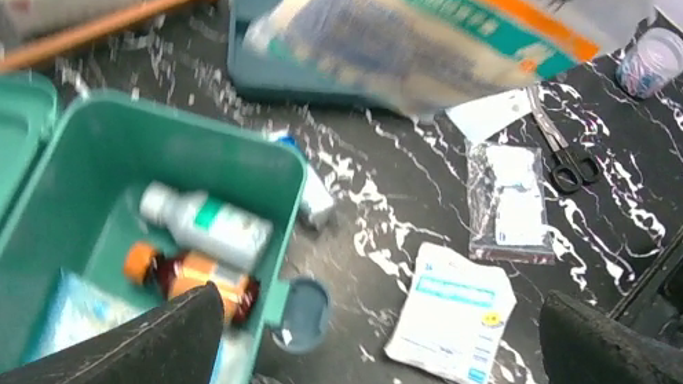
**From the camera's view, the white packet at [459, 304] is on which side of the bottle at [183, 271]: left or right?**
right

**Pushing the white packet at [459, 304] away from the bottle at [183, 271]: left or right, camera view?**
right

